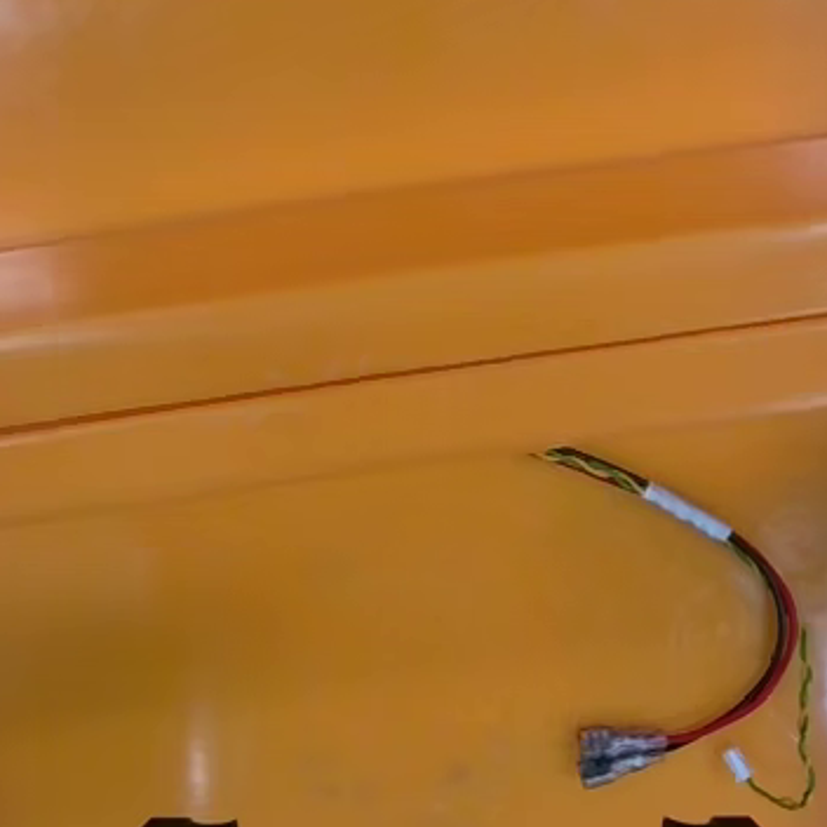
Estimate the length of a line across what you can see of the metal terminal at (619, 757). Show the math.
Physical size ≈ 2.2 cm
Opposite edges: (579, 757), (661, 757)
Size in the image = 661 - 579 = 82 px
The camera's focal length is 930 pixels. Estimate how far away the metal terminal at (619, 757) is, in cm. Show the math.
Depth = focal length * physical size / size in the image = 930 * 2.2 / 82 = 25.0 cm
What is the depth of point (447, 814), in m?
0.249
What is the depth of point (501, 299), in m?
0.140
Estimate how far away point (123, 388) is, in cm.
14.1
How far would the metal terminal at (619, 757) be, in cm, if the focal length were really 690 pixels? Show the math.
Depth = focal length * physical size / size in the image = 690 * 2.2 / 82 = 18.5 cm
